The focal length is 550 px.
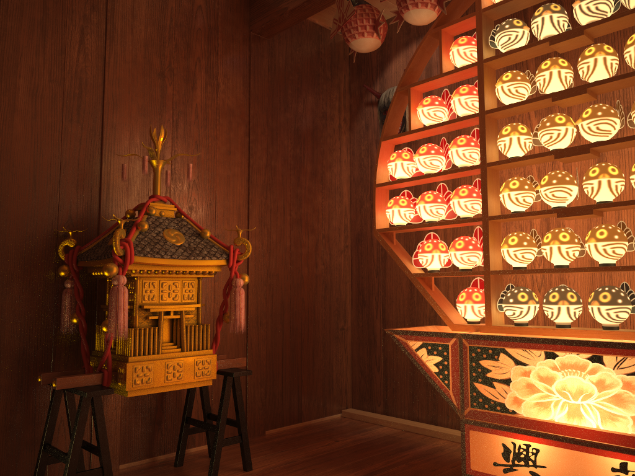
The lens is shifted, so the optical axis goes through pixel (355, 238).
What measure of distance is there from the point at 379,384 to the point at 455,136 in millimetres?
1572

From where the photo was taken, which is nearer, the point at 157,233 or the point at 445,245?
the point at 157,233

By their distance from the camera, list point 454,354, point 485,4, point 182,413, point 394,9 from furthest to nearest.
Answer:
point 394,9 > point 182,413 > point 485,4 > point 454,354

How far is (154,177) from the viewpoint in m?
2.36

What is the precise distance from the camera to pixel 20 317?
2233 millimetres

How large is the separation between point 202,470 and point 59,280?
1038 mm

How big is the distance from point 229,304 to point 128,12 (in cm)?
153

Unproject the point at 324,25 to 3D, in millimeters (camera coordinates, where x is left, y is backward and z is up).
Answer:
(209, -3600, 1395)

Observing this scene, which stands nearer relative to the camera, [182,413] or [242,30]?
[182,413]

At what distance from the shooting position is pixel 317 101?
3523 mm

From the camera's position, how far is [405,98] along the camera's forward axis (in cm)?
266

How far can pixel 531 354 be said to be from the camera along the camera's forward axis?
1927 mm

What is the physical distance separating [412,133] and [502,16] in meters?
0.62

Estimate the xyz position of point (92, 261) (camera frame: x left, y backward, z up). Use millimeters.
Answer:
(1054, -2194, -96)

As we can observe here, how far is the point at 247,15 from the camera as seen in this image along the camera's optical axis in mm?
3168

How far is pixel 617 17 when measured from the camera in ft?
6.29

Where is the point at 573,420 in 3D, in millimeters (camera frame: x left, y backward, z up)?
(-718, -1810, -603)

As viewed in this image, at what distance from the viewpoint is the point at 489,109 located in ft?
7.53

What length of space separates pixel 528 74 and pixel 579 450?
4.77ft

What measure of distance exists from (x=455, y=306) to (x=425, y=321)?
0.22 m

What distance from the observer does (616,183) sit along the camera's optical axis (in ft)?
6.24

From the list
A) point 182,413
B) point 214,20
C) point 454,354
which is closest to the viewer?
point 454,354

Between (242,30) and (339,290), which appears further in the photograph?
(339,290)
